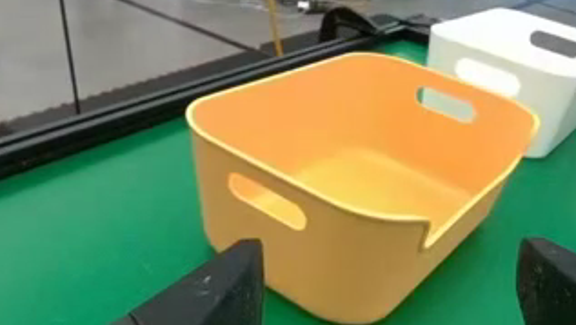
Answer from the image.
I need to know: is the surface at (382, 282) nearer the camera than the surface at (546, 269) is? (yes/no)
no
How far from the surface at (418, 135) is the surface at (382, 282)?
around 18.5 centimeters
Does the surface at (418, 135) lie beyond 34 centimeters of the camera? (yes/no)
yes
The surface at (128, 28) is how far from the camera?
around 315.7 centimeters
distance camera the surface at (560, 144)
around 53.4 centimeters
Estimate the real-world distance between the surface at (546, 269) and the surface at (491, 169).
around 32.2 centimeters
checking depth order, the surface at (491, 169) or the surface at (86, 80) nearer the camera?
the surface at (491, 169)
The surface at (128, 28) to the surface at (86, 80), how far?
around 72.9 centimeters
